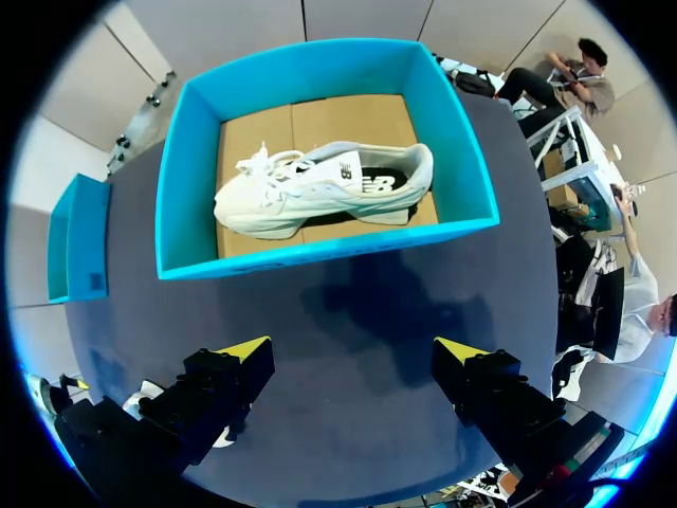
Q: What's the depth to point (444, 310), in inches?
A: 13.0 inches
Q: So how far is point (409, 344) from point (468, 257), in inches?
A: 6.7 inches
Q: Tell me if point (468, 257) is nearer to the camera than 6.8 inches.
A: No
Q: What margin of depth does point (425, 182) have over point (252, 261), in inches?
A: 1.9 inches
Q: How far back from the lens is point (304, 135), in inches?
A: 12.8 inches
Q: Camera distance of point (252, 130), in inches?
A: 12.5 inches
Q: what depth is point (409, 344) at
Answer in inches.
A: 12.8 inches
